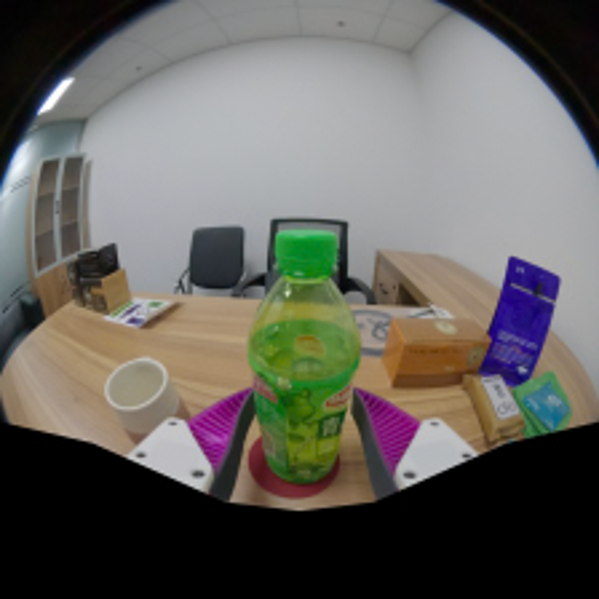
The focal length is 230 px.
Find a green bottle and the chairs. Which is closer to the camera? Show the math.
Green bottle: at (303, 375), depth ≈ 10.1 cm
Chairs: at (215, 260), depth ≈ 133.2 cm
Comparison: 10.1 < 133.2
Answer: green bottle
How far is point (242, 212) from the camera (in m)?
1.487
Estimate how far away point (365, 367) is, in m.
0.331
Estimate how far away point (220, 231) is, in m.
1.307
